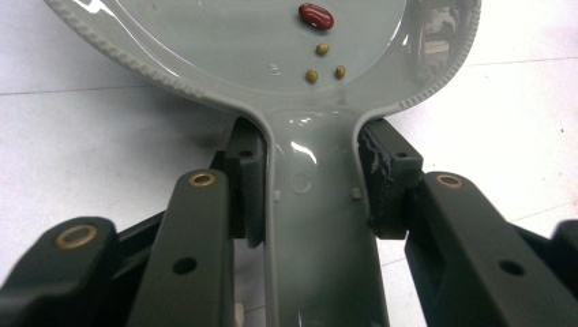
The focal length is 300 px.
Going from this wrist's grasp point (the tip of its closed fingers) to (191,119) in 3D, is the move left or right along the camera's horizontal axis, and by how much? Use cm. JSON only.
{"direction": "left", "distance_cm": 4.4}

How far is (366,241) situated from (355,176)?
19 millimetres

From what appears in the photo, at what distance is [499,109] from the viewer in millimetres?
170

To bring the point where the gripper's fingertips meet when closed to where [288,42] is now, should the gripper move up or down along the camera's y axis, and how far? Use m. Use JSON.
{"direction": "up", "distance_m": 0.043}

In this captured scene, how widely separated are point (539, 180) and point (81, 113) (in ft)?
0.72

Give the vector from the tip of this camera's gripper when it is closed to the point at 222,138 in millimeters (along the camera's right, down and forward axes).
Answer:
(-31, -6, 11)

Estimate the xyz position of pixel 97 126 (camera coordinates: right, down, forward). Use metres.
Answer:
(-0.070, -0.014, 0.107)

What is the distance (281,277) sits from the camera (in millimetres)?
76

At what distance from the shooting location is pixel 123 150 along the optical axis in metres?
0.11

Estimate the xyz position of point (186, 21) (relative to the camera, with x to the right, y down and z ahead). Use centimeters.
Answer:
(-3.7, -5.2, 10.7)

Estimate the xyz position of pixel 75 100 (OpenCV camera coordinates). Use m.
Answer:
(-0.078, -0.023, 0.107)

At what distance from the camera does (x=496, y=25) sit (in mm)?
195

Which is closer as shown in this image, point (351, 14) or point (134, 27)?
point (134, 27)

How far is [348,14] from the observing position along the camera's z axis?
13.0 cm

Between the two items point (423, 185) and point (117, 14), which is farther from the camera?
point (117, 14)

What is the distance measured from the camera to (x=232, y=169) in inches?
3.00

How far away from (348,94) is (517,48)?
0.522 feet

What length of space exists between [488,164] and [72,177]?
186 mm

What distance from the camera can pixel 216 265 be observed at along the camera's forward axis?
51 millimetres

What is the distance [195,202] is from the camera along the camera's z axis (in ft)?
0.22

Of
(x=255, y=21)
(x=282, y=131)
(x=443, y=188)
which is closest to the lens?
(x=443, y=188)

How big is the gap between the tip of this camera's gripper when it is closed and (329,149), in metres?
0.02

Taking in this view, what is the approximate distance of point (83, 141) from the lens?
104mm

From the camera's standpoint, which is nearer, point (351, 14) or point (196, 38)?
point (196, 38)

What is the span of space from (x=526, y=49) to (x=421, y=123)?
4.54 inches

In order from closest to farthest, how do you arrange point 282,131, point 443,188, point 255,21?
point 443,188
point 282,131
point 255,21
